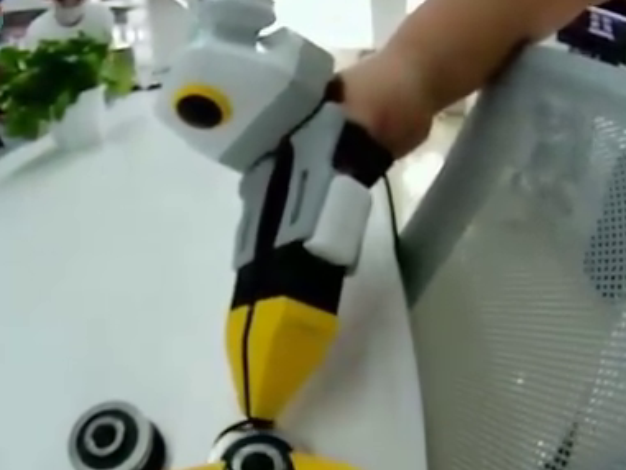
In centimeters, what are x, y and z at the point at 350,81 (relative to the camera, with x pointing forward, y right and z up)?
(17.0, 2.2, 8.1)

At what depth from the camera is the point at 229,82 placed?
13.7 cm

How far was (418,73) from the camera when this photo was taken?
182mm

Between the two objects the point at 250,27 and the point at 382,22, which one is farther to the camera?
the point at 382,22

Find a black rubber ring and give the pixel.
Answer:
(84, 452)

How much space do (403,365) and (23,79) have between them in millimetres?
796

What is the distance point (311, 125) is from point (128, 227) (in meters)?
0.24

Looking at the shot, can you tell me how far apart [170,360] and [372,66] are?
19.9cm

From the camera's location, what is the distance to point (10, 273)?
246mm

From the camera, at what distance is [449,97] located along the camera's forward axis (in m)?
0.20

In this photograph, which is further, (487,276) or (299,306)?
(487,276)

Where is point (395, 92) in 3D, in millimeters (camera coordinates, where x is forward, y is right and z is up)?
(176, 46, 78)

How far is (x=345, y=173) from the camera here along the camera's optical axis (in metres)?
0.13

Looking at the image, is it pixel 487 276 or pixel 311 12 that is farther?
pixel 311 12

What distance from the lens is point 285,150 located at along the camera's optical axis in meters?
0.17

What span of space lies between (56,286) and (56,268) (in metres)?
0.03

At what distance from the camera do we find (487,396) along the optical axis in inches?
6.18

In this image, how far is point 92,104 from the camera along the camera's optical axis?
0.63m
